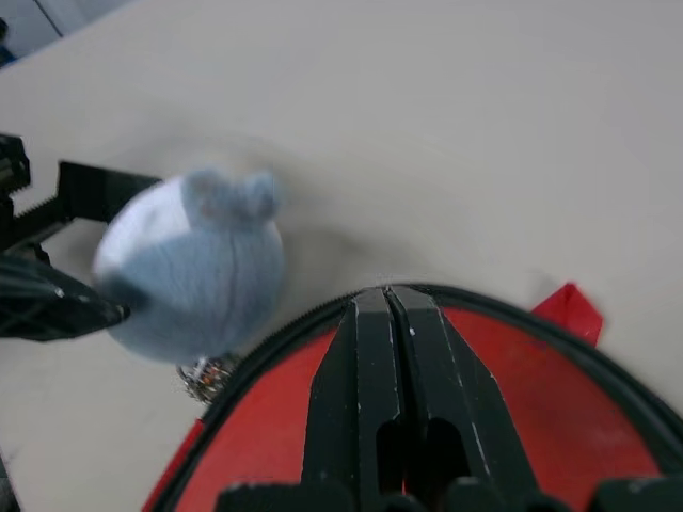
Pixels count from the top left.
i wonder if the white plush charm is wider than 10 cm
no
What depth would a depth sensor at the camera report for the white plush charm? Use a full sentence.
From the viewpoint of this photo, the white plush charm is 15.4 cm away.
